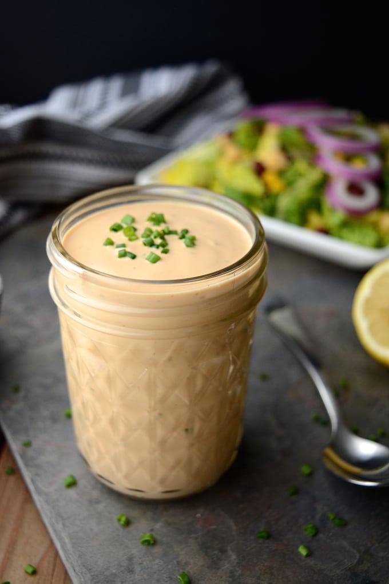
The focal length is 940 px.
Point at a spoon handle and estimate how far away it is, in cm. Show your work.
Pixel: (302, 353)
Edge pixels: (273, 299), (339, 421)
Size in the image = sqrt((339 - 273)^2 + (421 - 299)^2) = 139 px
Actual size ≈ 5.6 cm
Distance = focal length * actual size / size in the image = 940 * 5.6 / 139 = 37.9 cm
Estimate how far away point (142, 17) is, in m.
0.559
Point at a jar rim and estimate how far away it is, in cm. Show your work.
Pixel: (146, 195)
Edge pixels: (52, 228), (262, 227)
Size in the image = sqrt((262 - 52)^2 + (228 - 227)^2) = 210 px
Actual size ≈ 7.0 cm
Distance = focal length * actual size / size in the image = 940 * 7.0 / 210 = 31.3 cm
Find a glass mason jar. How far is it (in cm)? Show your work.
Pixel: (156, 355)
Edge pixels: (154, 184), (161, 497)
Size in the image = sqrt((161 - 154)^2 + (497 - 184)^2) = 313 px
Actual size ≈ 9.8 cm
Distance = focal length * actual size / size in the image = 940 * 9.8 / 313 = 29.4 cm
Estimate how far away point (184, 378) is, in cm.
29.1
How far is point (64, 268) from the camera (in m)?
0.287
